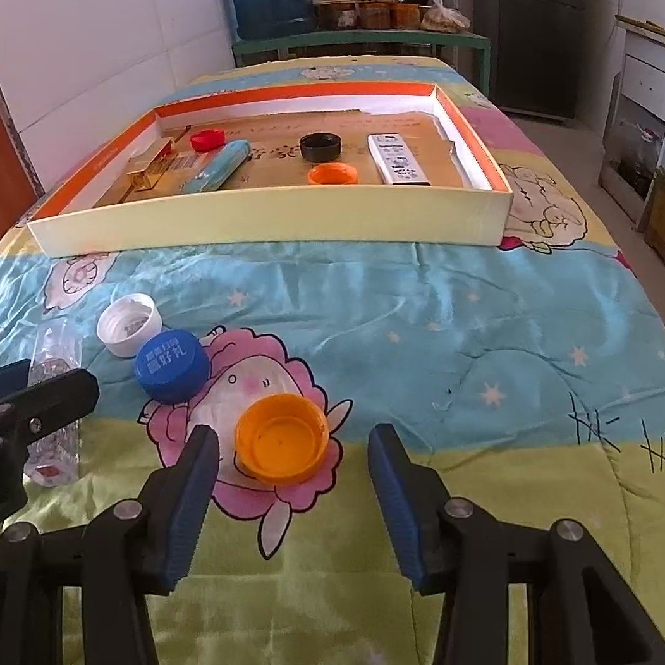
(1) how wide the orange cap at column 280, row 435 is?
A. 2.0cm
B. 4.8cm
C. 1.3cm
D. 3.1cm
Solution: D. 3.1cm
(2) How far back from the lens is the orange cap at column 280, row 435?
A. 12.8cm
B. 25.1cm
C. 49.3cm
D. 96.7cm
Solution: A. 12.8cm
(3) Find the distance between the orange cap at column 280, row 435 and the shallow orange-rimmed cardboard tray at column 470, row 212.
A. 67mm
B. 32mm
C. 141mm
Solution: C. 141mm
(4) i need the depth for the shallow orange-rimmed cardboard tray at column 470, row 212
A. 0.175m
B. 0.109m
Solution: A. 0.175m
